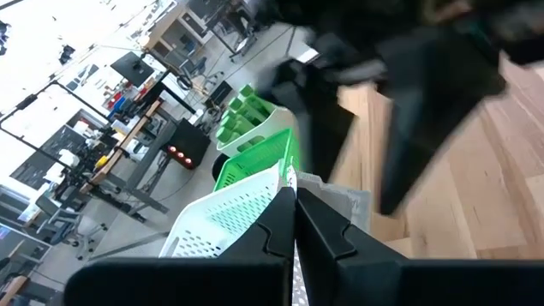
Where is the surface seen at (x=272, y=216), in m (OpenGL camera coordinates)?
(0.000, -0.018, -0.078)

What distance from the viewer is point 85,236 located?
160.14 inches

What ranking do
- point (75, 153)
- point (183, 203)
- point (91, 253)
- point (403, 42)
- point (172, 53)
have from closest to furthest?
point (403, 42) → point (183, 203) → point (75, 153) → point (91, 253) → point (172, 53)

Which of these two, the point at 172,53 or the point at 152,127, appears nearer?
the point at 152,127

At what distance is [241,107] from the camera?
20.43 inches

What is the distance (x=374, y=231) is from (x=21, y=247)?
190.03 inches

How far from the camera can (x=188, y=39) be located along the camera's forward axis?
4.923m

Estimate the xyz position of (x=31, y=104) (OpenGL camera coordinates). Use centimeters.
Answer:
(-312.3, 63.3, -357.2)

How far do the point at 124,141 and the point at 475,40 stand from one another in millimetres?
3772

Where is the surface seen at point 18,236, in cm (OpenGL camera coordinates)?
(-327.7, -107.4, -355.2)

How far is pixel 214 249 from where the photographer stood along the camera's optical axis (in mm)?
407

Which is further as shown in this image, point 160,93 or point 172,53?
point 172,53

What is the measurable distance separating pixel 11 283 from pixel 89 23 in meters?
3.444

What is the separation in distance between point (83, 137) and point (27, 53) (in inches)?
48.65

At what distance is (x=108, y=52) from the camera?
4.083 metres

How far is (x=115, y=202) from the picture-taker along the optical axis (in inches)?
138.38

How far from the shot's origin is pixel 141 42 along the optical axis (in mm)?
4357

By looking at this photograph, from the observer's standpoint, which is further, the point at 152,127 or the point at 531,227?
the point at 152,127

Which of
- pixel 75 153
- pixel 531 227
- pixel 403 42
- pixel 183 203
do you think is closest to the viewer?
pixel 403 42

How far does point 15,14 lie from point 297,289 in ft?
16.421

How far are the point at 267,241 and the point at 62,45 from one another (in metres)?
4.936

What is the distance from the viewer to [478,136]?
25.1cm

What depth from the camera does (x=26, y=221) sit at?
140.62 inches
